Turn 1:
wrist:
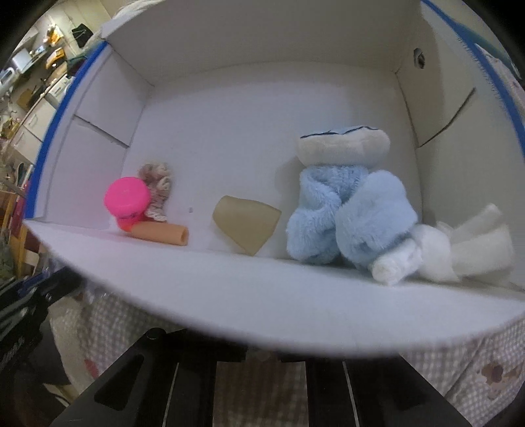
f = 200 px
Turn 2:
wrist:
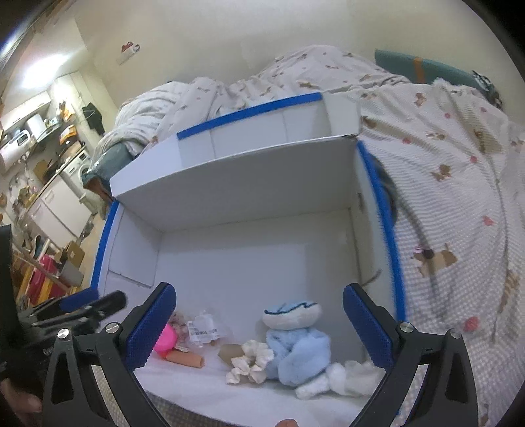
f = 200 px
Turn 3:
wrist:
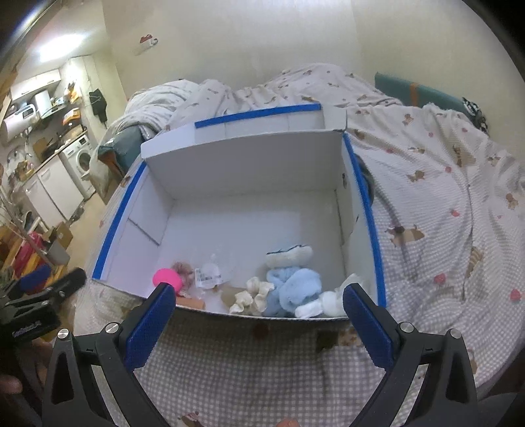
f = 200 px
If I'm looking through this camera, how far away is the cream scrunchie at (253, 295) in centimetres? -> about 24.5 centimetres
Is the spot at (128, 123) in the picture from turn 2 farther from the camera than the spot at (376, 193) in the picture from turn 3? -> yes
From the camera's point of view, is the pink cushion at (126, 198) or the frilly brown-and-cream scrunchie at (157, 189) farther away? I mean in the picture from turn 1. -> the frilly brown-and-cream scrunchie
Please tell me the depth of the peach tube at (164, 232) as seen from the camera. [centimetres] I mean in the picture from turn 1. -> about 13.4 centimetres
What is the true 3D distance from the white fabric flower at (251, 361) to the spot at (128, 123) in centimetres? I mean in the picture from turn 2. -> about 88.7 centimetres
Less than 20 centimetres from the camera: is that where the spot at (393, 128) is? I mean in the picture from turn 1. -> yes
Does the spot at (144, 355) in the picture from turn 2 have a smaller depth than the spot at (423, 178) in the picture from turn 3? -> yes
